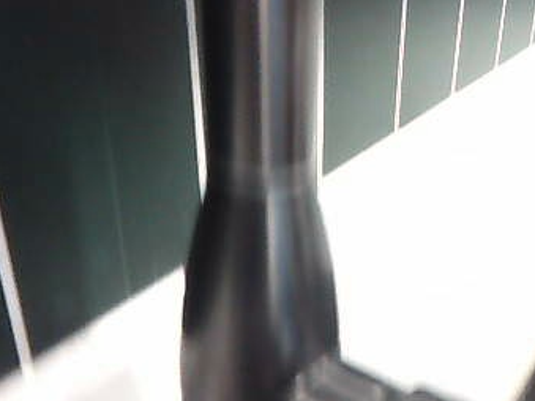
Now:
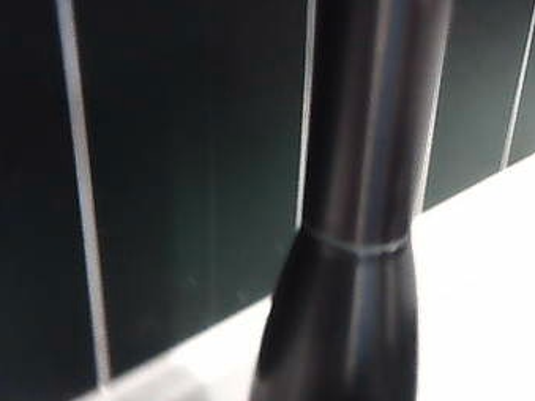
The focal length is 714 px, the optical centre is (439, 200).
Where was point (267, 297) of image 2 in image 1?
[179, 267]
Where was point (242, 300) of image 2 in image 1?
[155, 273]
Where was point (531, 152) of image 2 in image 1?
[420, 112]
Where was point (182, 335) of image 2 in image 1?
[99, 312]
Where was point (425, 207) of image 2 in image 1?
[325, 170]
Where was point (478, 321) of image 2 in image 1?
[390, 278]
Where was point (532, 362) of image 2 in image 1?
[444, 307]
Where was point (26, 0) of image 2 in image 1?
out of view
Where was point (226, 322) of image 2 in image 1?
[142, 298]
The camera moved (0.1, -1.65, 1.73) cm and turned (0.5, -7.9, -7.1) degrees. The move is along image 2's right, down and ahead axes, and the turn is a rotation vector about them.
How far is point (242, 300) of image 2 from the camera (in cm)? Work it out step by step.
Same point in image 1: (155, 273)
Lens distortion: small
Without the rotation = (155, 273) rotated by (-0.5, 7.9, 7.1) degrees = (257, 248)
Parallax in y = 248 - 300 = -52 px
Pixels from centre = 248 - 200 = 48 px
Depth = (focal length * move down - pixels from centre * move ahead) / parallax = (714 * (-1.65) - 48 * 1.73) / (-52) = (-1178.1 - 83.04) / (-52) = -1261.14 / (-52) = 24.3 cm
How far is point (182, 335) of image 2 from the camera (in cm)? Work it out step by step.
Same point in image 1: (99, 312)
Lens distortion: small
Without the rotation = (99, 312) rotated by (-0.5, 7.9, 7.1) degrees = (202, 277)
Parallax in y = 277 - 335 = -58 px
Pixels from centre = 277 - 200 = 77 px
Depth = (focal length * move down - pixels from centre * move ahead) / parallax = (714 * (-1.65) - 77 * 1.73) / (-58) = (-1178.1 - 133.21) / (-58) = -1311.31 / (-58) = 22.6 cm
